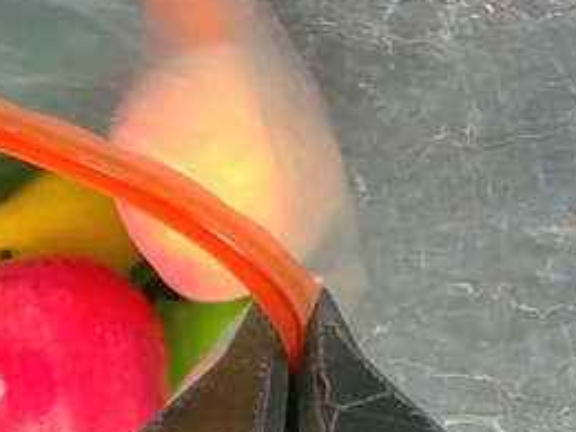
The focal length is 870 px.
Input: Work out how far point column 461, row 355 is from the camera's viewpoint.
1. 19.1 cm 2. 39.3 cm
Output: 2
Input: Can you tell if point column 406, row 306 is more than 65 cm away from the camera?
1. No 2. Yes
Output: 1
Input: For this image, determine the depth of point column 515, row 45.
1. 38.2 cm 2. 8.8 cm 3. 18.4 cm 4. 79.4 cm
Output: 1
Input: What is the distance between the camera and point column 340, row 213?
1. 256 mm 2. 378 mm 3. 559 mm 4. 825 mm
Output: 2
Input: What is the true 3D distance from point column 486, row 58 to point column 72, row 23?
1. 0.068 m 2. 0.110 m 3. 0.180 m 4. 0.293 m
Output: 3
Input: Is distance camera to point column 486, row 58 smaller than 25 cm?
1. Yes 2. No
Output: 2
